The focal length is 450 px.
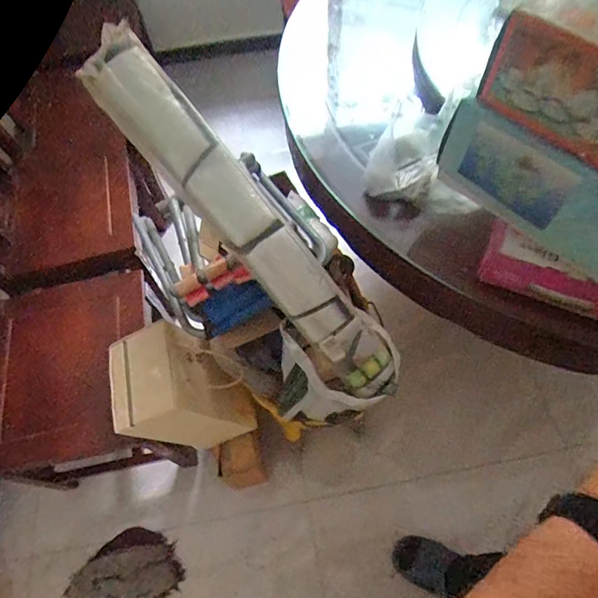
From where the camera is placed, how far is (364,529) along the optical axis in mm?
1490

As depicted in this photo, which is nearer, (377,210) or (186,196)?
(186,196)

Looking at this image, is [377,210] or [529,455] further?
[529,455]

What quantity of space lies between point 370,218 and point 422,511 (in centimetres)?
105.5

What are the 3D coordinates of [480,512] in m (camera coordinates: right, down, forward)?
(0.611, 0.717, 1.520)

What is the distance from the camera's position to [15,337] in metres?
1.236

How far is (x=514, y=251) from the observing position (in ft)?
2.564

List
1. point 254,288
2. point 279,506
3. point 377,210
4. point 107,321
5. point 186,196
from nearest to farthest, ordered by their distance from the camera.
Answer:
1. point 186,196
2. point 254,288
3. point 377,210
4. point 107,321
5. point 279,506

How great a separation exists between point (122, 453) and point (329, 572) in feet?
2.476

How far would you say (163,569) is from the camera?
1.352m

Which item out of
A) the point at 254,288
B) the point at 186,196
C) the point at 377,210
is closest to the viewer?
the point at 186,196

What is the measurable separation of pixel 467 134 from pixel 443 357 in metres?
0.860

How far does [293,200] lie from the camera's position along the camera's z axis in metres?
1.100

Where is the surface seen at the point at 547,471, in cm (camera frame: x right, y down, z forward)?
(84.4, 58.6, 153.5)

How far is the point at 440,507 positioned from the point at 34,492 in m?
1.336

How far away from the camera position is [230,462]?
1217 mm

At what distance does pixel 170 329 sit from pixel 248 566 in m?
0.846

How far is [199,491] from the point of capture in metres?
1.465

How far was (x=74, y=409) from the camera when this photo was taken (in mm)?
1253

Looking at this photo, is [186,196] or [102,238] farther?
[102,238]

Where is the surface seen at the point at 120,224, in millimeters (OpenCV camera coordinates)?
(-578, -241, 1470)

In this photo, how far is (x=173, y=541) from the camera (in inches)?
55.30

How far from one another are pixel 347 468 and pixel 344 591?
0.375 m
